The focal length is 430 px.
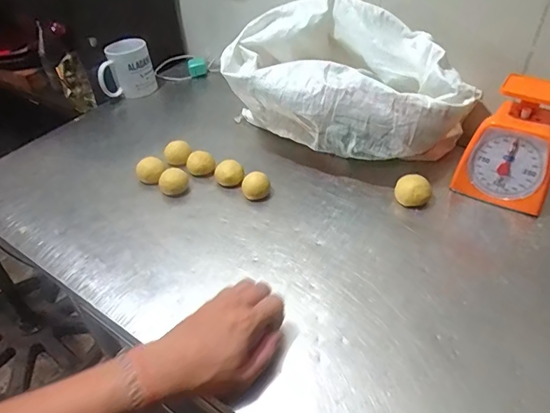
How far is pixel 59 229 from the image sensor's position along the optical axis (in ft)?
1.994

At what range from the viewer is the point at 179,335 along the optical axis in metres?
0.419

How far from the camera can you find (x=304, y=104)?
0.624 m

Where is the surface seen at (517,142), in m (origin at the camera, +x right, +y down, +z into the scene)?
(0.326, -0.086, 0.584)

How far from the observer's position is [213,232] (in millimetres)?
600

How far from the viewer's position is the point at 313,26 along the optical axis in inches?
26.62

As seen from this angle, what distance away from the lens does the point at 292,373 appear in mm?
448

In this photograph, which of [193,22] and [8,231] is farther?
[193,22]

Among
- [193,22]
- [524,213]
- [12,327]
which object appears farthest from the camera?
[12,327]

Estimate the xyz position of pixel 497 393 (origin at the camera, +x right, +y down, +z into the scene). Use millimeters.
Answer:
(222, 186, 432)

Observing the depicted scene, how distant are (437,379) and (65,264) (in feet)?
1.530

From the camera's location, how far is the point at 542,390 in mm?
432

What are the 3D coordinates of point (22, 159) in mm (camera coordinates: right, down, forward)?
(-426, -80, 733)

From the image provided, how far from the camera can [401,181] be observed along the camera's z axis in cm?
64.8

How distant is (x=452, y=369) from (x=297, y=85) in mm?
418

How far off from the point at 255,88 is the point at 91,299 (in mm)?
367

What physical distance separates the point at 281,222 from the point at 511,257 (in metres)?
0.305

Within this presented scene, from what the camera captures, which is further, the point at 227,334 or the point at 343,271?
the point at 343,271

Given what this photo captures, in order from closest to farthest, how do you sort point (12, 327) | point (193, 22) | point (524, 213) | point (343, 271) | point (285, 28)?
1. point (343, 271)
2. point (524, 213)
3. point (285, 28)
4. point (193, 22)
5. point (12, 327)

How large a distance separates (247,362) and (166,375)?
0.076m

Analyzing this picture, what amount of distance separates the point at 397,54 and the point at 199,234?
0.391m

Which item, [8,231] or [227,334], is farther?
[8,231]

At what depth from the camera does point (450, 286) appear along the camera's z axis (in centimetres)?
52.9
